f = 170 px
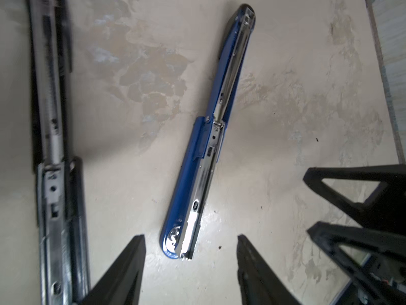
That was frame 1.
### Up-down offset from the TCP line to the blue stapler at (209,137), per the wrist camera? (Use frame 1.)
up by 0.6 in

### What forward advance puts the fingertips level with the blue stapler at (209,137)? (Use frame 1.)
4.2 in

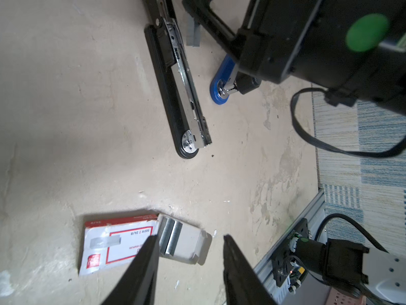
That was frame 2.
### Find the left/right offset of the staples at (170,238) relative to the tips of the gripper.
left by 0.8 in

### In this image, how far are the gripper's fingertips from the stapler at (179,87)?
6.1 in

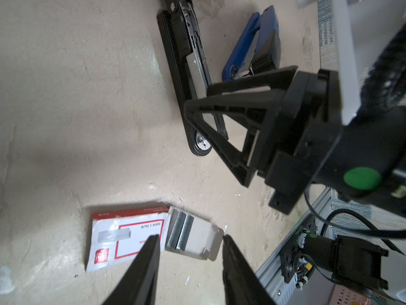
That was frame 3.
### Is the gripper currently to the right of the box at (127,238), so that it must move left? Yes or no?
yes

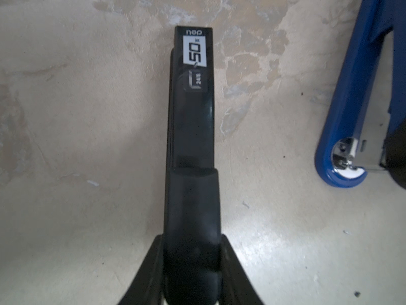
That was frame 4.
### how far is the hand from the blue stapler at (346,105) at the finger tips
5.8 in

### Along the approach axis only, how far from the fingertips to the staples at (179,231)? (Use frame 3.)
2.7 in

